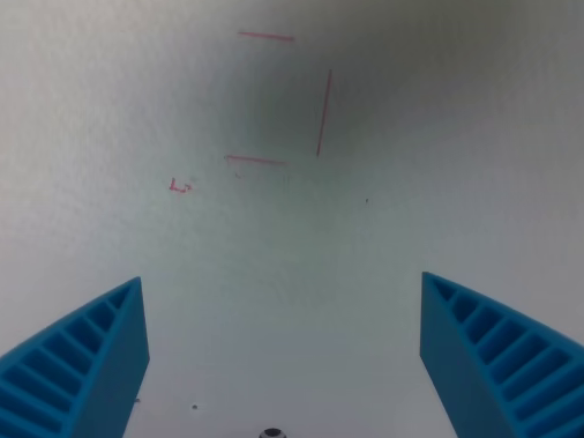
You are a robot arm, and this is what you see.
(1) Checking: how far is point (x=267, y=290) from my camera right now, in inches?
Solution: 12.6 in.
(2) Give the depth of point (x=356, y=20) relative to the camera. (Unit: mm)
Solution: 276 mm.
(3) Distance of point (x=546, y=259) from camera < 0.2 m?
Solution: Nope.
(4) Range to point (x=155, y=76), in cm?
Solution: 28.2 cm.
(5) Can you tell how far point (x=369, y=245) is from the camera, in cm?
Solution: 31.4 cm.
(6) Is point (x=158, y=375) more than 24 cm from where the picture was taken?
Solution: Yep.
